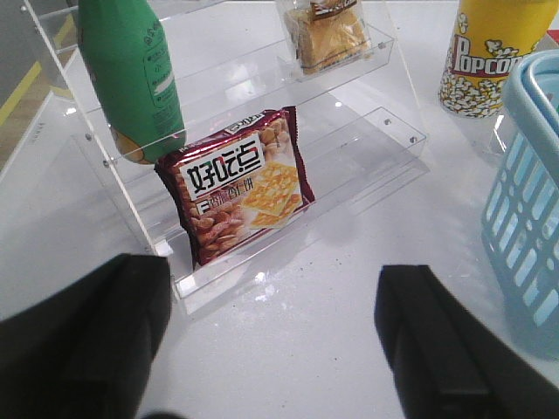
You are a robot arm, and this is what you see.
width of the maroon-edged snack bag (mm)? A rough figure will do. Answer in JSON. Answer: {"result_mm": 136}
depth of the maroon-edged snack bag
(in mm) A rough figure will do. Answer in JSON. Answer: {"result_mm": 399}
